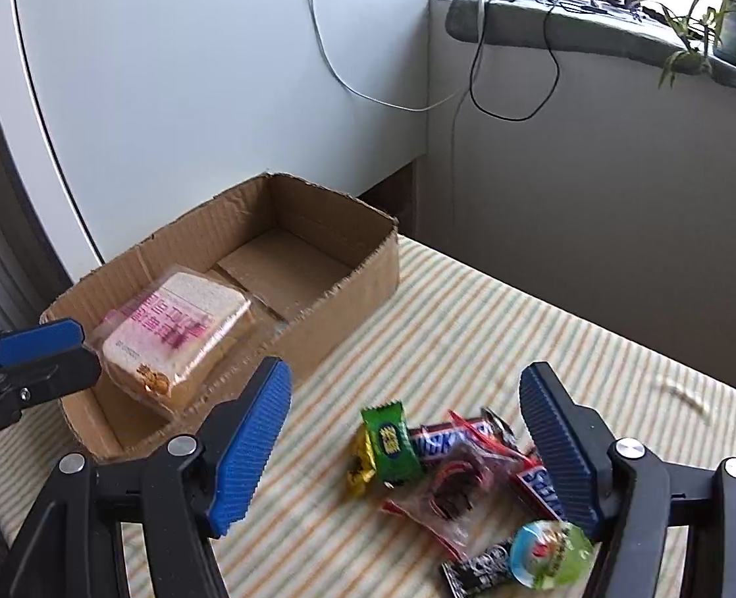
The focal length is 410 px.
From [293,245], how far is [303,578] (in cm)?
28.3

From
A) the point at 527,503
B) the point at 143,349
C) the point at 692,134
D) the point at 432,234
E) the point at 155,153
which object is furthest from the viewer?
the point at 432,234

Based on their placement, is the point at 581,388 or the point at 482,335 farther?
the point at 482,335

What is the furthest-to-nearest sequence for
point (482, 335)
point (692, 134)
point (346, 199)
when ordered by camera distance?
point (692, 134) > point (346, 199) > point (482, 335)

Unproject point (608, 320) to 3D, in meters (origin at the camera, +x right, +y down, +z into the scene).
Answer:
(0.468, 0.051, 0.693)

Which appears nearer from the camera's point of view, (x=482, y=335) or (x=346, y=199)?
(x=482, y=335)

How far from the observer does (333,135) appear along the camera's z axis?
0.563 meters

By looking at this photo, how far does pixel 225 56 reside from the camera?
36.9 cm

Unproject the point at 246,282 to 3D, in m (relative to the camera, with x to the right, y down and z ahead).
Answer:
(-0.106, -0.013, 0.342)

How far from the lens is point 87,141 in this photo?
0.298 meters

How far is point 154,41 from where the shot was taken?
0.297 m

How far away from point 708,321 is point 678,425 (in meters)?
0.507

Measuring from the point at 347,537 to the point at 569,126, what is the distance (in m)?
0.622

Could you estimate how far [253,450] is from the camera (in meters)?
0.090

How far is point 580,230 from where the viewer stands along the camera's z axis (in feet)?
2.071

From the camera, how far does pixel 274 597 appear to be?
0.570 ft

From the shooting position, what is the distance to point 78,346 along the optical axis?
14.0cm

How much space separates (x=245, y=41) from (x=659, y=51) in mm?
550

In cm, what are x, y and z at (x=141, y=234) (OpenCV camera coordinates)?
(-25.4, -6.6, 39.8)

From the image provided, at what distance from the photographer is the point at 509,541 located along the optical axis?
0.614ft

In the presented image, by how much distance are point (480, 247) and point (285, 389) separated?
0.751 m

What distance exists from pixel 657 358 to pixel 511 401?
0.132 meters

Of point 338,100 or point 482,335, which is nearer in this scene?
point 482,335
